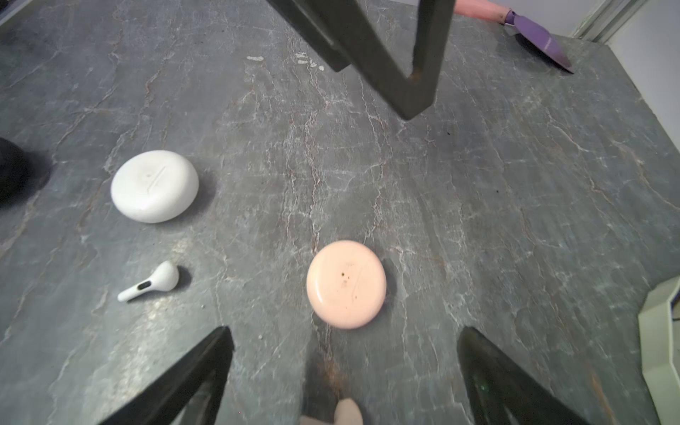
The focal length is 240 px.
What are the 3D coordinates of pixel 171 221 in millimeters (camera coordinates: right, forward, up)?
(-120, 166, -11)

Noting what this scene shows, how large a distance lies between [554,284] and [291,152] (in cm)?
22.5

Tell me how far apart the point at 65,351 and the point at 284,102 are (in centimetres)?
21.3

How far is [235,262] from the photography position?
0.159m

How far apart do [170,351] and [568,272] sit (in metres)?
0.276

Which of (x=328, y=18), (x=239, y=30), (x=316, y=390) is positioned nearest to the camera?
(x=328, y=18)

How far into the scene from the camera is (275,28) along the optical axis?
276 millimetres

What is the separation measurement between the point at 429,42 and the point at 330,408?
16.9 cm

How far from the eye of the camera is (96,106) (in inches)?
7.85

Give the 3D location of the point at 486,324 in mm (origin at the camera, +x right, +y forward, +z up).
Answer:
(96, 160, -76)

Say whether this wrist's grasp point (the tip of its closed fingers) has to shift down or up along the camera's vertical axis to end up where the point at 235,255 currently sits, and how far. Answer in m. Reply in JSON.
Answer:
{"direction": "up", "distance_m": 0.018}

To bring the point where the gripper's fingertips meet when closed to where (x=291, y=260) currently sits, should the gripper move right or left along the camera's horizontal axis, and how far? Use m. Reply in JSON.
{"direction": "left", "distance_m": 0.035}

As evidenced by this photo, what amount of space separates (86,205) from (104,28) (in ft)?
0.650

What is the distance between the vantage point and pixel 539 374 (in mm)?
150

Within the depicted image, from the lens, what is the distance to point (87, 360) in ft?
0.419

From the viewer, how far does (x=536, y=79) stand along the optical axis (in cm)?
29.4

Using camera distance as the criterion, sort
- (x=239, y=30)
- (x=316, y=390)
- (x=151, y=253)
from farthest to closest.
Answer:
1. (x=239, y=30)
2. (x=151, y=253)
3. (x=316, y=390)

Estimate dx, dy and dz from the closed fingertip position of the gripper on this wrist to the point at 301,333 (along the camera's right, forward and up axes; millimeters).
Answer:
(-25, 51, -24)

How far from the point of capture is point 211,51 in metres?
0.247

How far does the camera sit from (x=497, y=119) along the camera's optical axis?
9.92 inches

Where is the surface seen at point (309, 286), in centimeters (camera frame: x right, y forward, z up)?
(-2.1, 14.3, -4.6)

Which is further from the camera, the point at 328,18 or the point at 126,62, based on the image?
the point at 126,62

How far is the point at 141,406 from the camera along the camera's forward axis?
2.36 inches

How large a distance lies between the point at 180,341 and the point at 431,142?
0.773 feet

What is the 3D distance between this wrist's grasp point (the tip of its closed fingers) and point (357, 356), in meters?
0.062

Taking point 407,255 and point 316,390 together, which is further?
point 407,255

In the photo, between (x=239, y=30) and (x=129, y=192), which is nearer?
(x=129, y=192)
